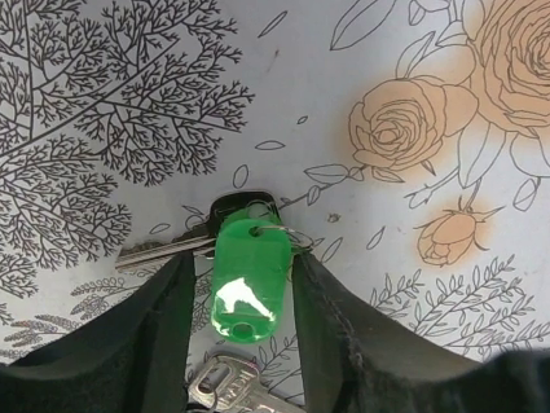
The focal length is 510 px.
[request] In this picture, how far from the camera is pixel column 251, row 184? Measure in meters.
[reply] I'd say 0.144m.
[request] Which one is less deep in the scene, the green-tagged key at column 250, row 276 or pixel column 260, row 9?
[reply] Pixel column 260, row 9 sits closer.
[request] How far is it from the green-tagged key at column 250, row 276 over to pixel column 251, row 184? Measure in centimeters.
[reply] Roughly 2.7cm.
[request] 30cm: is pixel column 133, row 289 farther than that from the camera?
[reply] No
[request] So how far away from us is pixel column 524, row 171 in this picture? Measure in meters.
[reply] I'd estimate 0.146m.
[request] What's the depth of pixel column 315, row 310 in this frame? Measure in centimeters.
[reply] The depth is 10.1cm.
